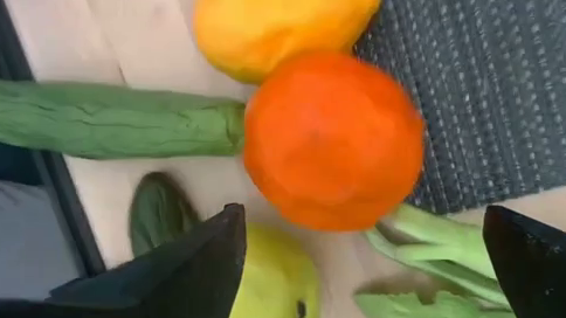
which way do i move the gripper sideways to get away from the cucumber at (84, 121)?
right
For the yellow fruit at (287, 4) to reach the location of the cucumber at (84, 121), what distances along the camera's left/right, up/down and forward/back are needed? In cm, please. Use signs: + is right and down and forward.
[-10.3, 4.1, 3.9]
